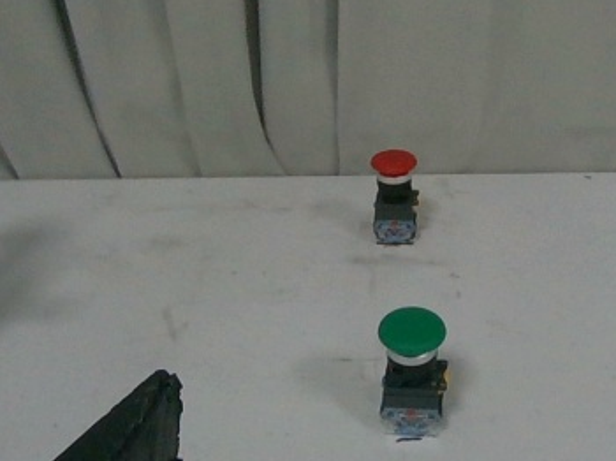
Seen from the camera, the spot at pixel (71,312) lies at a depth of 57 cm.
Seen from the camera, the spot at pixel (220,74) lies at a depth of 65 cm.
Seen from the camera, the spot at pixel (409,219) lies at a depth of 59 cm.
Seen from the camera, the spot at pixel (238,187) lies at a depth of 72 cm.
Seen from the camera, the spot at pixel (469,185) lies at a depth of 69 cm.
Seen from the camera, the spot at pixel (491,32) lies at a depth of 60 cm.
